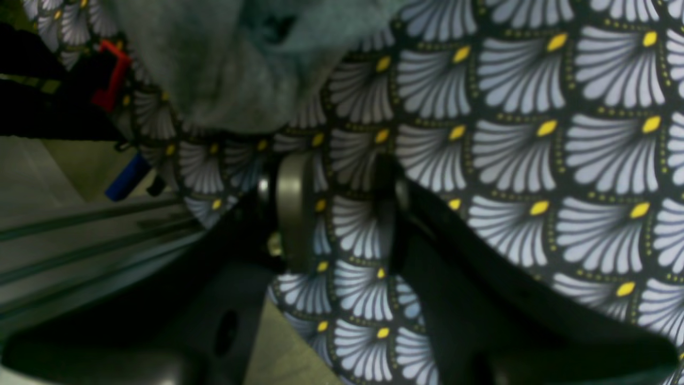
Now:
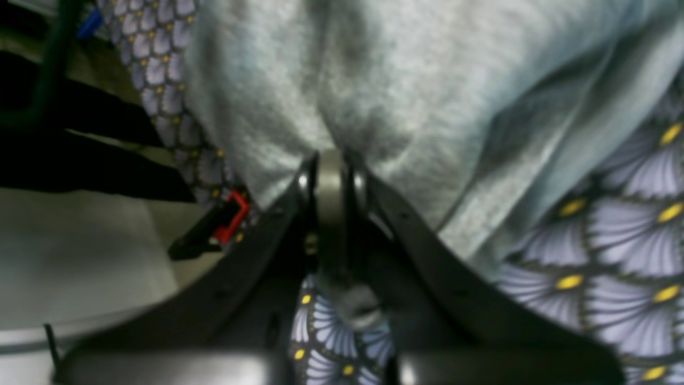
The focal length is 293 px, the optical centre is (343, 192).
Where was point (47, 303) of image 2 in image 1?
out of view
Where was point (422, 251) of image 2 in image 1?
on the gripper
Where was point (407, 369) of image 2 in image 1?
on the gripper
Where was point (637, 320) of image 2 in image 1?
[536, 71]
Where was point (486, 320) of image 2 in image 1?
on the gripper
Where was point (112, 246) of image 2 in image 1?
[27, 204]
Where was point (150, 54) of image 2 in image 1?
out of view
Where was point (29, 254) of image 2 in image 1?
out of view
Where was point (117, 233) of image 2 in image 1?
[30, 189]
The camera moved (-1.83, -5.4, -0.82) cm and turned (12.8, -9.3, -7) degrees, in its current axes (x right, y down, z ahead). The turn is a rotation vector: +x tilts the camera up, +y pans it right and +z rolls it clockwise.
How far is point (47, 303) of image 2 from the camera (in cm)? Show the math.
In image 1: out of view, so can't triangulate
Estimated depth ≈ 84.6 cm
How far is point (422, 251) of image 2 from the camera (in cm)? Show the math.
In image 1: it moves with the camera, so can't triangulate
Estimated depth ≈ 6.9 cm
